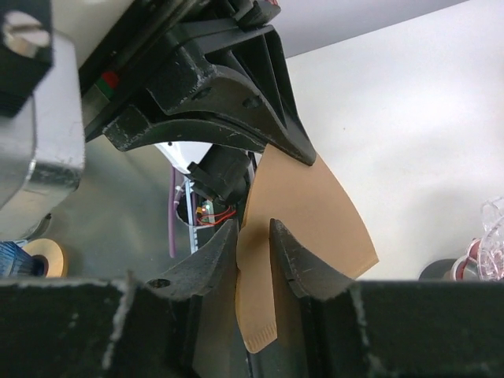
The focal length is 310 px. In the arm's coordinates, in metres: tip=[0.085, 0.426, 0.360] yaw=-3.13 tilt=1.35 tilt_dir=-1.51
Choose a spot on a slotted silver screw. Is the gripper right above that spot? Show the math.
Slotted silver screw: pixel (20, 31)
Spot straight below the gripper: (253, 225)
Gap right in the picture ~ -0.013 m
Gap up in the picture ~ -0.004 m
Picture right, in the arm's axes = (cos(yaw), sin(yaw)) = (cos(-3.13), sin(-3.13)) = (-1.000, -0.012)
Picture up, in the arm's axes = (-sin(yaw), cos(yaw)) = (0.012, -1.000)
Move = gap right * picture right + gap up * picture up = -0.013 * (-1.000, -0.012) + (-0.004) * (0.012, -1.000) = (0.013, 0.004) m
Target = tip + move = (0.085, 0.426) + (0.013, 0.004) = (0.098, 0.430) m
Distance to move = sqrt(0.013**2 + 0.004**2) = 0.014 m
Lined up (within 0.02 m)? 0.014 < 0.02, so yes
